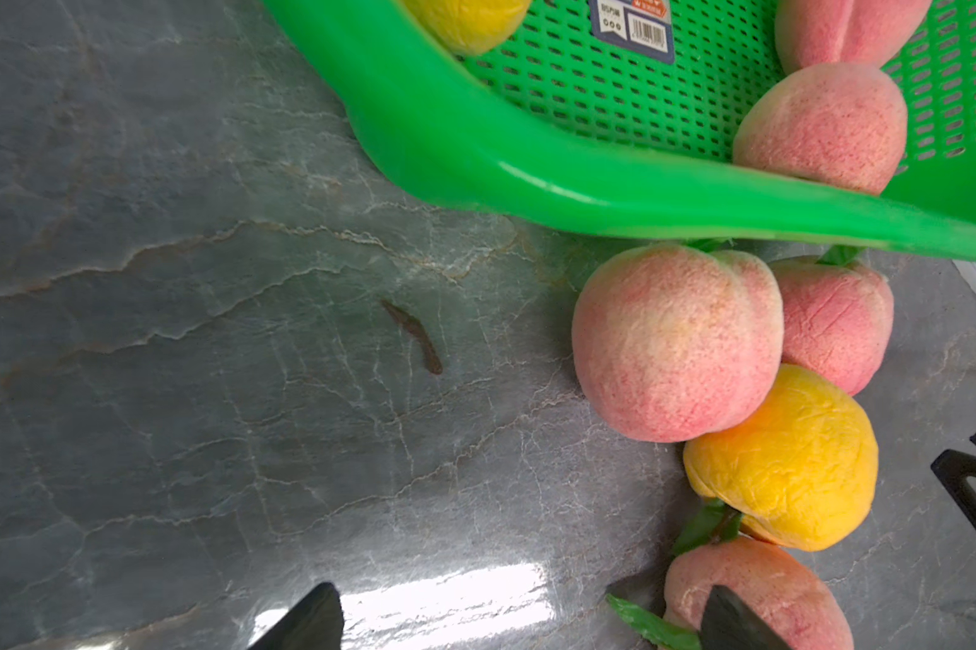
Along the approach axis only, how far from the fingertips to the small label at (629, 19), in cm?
Around 18.6 cm forward.
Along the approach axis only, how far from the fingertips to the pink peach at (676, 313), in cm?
Around 6.5 cm forward.
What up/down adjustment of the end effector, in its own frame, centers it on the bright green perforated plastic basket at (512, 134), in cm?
Go 8.9 cm up.
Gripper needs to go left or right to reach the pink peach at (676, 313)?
For the pink peach at (676, 313), it's right.
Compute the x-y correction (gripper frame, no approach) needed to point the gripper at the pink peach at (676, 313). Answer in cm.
You'd move 5.1 cm right and 4.2 cm up.
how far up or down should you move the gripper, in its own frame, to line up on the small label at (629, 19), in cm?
Go 13.6 cm up.
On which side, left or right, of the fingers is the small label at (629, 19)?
That's right.
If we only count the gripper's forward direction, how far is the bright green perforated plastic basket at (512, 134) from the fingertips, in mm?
About 15 mm, forward only.
